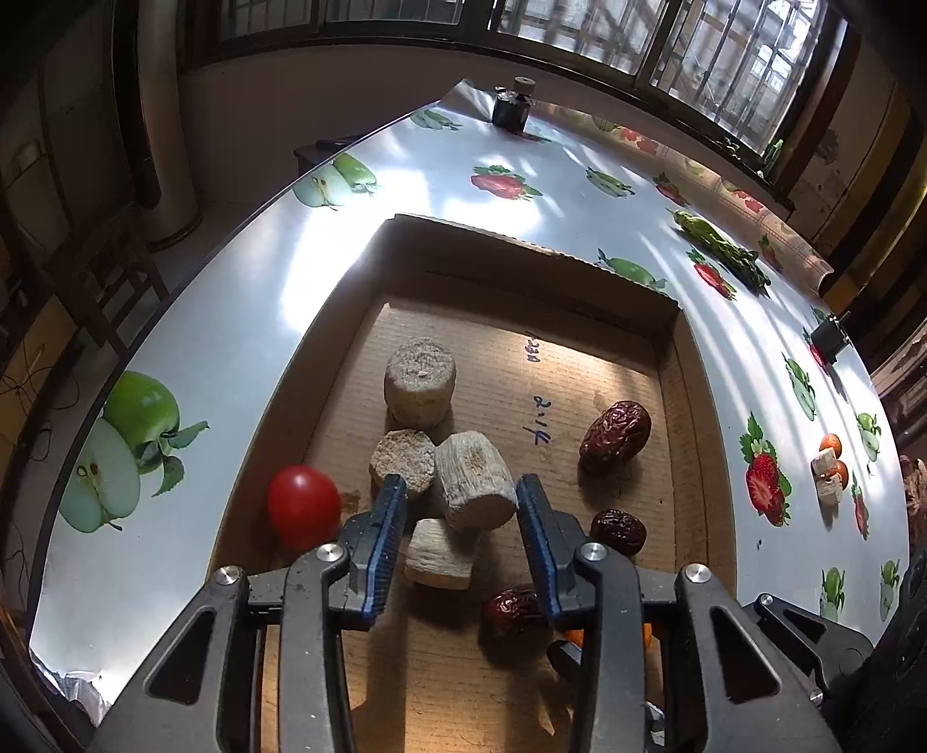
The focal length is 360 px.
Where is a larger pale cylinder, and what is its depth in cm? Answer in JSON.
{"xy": [418, 382], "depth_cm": 14.2}
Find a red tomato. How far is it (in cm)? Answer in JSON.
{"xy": [302, 508], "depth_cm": 11.0}
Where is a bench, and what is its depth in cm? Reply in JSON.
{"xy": [221, 348], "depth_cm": 15.9}
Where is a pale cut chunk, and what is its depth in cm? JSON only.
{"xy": [474, 486], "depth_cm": 11.0}
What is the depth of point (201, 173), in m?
1.187
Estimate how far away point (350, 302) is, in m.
0.174
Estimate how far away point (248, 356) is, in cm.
16.6
